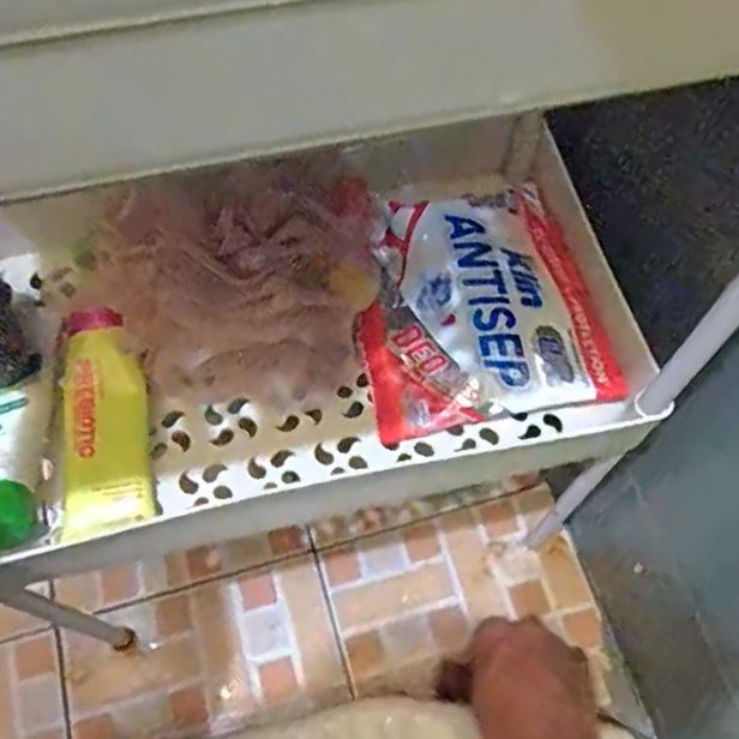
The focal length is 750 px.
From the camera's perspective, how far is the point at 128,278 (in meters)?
0.357

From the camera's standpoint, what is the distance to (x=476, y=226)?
416 mm

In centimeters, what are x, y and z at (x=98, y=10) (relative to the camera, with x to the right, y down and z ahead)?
(-3.9, -5.1, 10.7)

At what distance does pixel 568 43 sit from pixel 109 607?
0.565m

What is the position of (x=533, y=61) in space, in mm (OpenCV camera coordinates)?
(30, -57, 138)

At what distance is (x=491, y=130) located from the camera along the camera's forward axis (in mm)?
469

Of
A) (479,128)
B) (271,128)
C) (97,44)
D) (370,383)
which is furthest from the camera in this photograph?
(479,128)

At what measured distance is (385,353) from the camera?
16.05 inches

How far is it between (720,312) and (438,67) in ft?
0.626

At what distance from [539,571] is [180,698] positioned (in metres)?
0.289

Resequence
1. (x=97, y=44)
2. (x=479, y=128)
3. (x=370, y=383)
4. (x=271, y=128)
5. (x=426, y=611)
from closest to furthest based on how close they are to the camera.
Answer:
(x=97, y=44), (x=271, y=128), (x=370, y=383), (x=479, y=128), (x=426, y=611)

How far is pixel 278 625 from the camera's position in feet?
1.894

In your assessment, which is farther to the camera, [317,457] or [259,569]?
[259,569]

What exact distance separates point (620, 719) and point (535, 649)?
14.2 cm

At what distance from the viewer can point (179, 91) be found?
4.87 inches

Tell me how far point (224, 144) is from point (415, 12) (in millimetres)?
40

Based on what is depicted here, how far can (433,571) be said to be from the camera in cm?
59.2

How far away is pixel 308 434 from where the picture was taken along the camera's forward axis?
1.299 feet

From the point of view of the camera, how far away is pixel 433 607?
584 millimetres

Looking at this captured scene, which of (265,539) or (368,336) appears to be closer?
(368,336)

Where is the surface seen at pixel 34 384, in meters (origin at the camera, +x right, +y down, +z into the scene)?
(-0.174, 0.008, 0.388)

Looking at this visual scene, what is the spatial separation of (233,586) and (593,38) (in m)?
0.527

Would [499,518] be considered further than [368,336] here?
Yes
